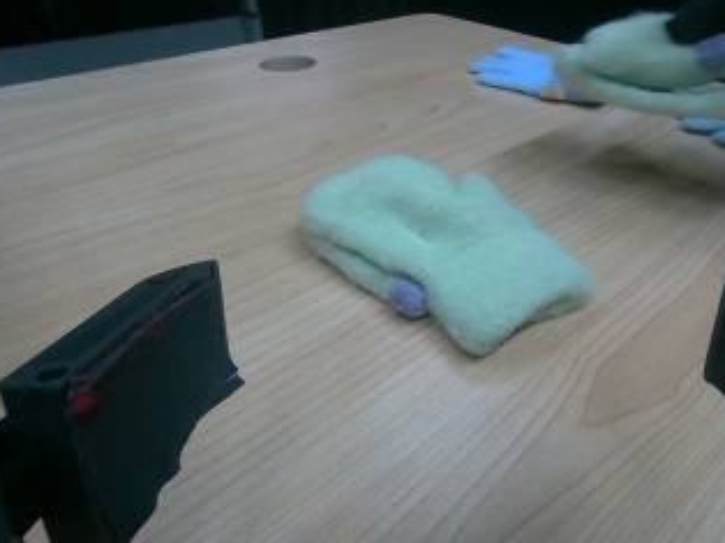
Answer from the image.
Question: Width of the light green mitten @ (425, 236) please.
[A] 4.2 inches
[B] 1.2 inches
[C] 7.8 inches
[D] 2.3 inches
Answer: [A]

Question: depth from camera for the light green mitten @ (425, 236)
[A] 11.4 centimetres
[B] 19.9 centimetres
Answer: [B]

